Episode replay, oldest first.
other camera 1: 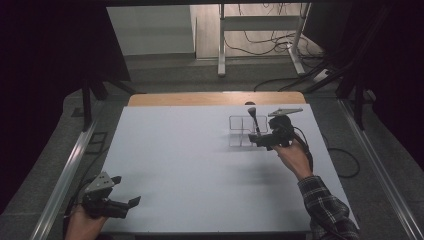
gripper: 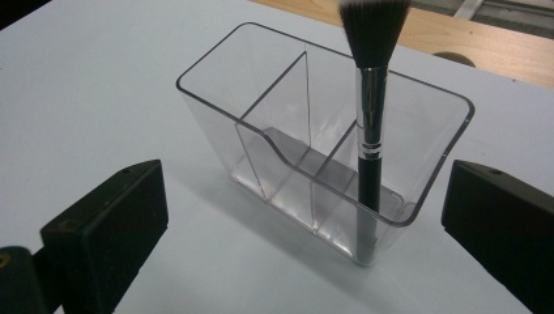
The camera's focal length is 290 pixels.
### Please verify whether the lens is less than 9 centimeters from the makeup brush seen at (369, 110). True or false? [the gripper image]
false

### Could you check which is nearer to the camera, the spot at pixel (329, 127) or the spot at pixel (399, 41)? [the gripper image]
spot at pixel (329, 127)

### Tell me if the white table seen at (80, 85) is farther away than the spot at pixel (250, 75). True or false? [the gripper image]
true

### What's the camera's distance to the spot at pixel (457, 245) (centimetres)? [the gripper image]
18.2

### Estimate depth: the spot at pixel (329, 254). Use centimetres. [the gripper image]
19.0

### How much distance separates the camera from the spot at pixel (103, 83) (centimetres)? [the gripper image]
31.5

